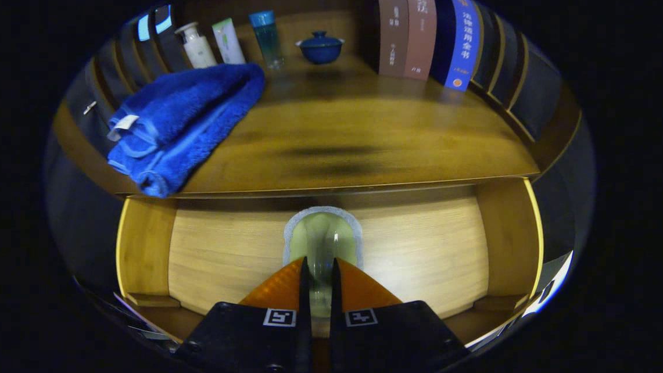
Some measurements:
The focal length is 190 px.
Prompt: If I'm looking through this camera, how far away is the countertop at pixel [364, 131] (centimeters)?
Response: 14.5 centimeters

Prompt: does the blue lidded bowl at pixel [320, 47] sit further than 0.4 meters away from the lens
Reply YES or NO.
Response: NO

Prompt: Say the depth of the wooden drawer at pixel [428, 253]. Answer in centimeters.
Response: 20.0 centimeters

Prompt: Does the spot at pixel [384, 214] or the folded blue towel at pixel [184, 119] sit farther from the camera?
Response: the spot at pixel [384, 214]

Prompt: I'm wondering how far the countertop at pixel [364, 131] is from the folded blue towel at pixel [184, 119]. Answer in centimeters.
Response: 14.9 centimeters

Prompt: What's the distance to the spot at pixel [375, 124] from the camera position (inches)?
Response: 5.9 inches

